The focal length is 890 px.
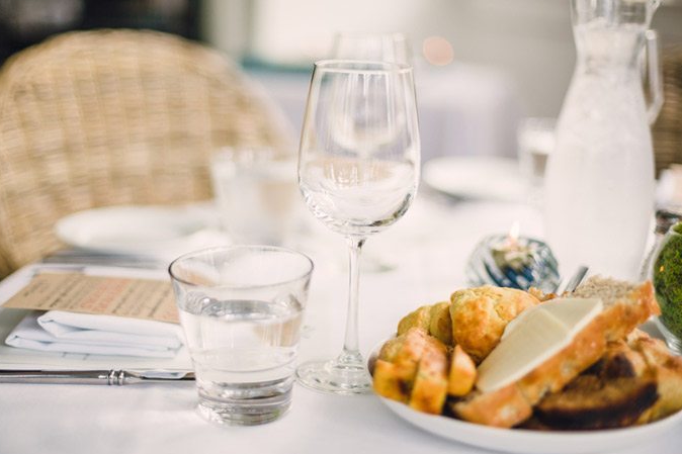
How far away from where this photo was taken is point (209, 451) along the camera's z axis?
0.61 m

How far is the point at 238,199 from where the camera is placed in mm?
1091

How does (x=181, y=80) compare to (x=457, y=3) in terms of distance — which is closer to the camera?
(x=181, y=80)

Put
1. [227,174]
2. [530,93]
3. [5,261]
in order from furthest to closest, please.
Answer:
[530,93] > [5,261] > [227,174]

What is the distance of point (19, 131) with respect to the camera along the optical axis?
1467 millimetres

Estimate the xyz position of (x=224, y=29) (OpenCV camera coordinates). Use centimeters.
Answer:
(-55, -92, 414)

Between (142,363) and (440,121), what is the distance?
78.6 inches

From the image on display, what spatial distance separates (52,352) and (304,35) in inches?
137

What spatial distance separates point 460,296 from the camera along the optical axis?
0.69 meters

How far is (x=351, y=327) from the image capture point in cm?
73

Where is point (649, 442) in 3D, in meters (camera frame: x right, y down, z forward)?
(0.22, 0.15, 0.64)

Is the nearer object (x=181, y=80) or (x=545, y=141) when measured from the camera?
(x=545, y=141)

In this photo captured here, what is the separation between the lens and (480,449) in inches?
24.1

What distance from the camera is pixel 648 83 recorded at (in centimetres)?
120

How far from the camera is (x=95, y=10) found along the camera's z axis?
3947 mm

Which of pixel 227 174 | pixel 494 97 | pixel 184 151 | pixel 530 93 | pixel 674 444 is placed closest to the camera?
pixel 674 444

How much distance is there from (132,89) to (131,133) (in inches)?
3.3

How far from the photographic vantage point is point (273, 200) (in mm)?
1088

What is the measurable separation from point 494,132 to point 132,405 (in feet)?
7.35

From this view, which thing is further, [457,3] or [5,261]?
[457,3]

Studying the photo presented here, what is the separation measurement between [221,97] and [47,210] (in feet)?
1.34

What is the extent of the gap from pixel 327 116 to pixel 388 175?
75 mm

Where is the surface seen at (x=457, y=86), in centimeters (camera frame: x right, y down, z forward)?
(36, -44, 278)
